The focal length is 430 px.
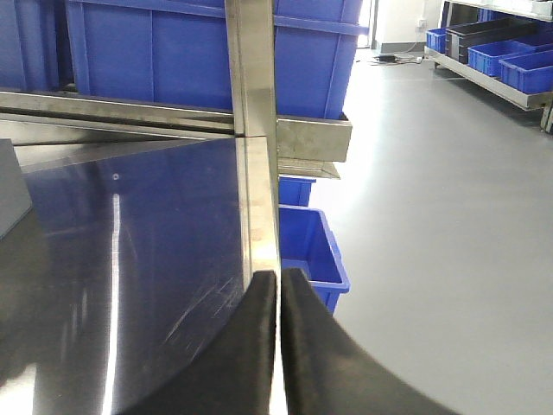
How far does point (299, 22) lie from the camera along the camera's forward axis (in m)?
0.65

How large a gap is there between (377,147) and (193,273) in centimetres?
239.6

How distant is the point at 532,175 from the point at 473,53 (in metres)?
1.62

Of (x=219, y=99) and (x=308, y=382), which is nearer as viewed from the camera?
(x=308, y=382)

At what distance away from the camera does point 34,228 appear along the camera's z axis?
1.388 ft

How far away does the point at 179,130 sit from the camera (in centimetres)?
65.7

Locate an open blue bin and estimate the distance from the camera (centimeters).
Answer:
(307, 245), 125.6 centimeters

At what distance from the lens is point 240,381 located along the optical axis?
0.07 metres

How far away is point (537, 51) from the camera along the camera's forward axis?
3.10 meters

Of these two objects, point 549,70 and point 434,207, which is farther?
point 549,70

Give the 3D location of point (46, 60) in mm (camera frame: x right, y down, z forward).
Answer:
(-358, -212, 674)

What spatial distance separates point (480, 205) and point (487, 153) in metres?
0.66

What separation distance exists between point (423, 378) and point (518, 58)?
105.61 inches

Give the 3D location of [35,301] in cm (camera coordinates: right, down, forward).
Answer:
(-18.4, 8.1, 33.2)

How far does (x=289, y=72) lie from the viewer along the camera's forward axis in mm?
693

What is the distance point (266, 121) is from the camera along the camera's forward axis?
0.63 m

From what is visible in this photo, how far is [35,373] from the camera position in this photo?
0.27 metres
